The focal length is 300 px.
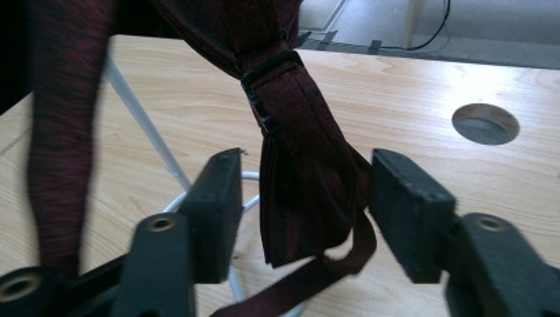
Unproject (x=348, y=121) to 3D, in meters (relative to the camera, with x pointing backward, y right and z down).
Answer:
(-0.278, 0.064, -0.034)

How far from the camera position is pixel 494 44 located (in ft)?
4.248

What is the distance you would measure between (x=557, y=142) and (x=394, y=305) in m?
0.182

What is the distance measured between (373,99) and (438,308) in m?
0.186

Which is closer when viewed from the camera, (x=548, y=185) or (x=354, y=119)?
(x=548, y=185)

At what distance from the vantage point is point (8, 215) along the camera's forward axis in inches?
11.20

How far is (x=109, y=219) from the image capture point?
0.257 meters

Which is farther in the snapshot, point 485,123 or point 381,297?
point 485,123

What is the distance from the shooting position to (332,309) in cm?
18.3

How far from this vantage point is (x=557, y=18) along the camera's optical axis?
51.96 inches

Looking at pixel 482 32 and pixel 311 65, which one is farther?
pixel 482 32

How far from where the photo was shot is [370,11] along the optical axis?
66.71 inches

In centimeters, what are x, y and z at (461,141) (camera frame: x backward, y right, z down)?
(-24.2, 14.9, -1.4)

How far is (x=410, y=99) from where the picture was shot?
28.2 centimetres

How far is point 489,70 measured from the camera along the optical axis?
287 millimetres

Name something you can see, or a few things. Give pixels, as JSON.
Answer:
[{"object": "dark red strap tie", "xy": [304, 171]}]

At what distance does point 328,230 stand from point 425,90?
247 millimetres

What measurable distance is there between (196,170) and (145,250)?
0.221m
